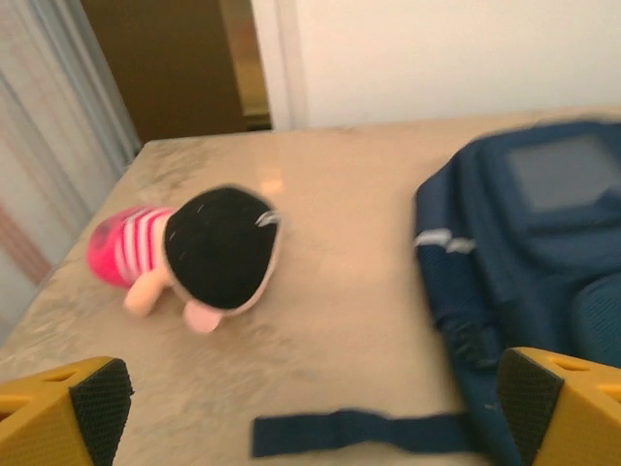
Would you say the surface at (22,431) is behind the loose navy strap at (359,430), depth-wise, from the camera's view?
Nope.
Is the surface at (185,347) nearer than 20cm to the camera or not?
Nope.
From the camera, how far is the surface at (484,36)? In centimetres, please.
Maybe 51.7cm.
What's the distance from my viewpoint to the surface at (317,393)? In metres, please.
The depth is 0.266m.
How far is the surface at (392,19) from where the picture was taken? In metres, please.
Approximately 0.510m.
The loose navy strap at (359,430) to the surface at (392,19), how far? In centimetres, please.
Approximately 50.1cm.
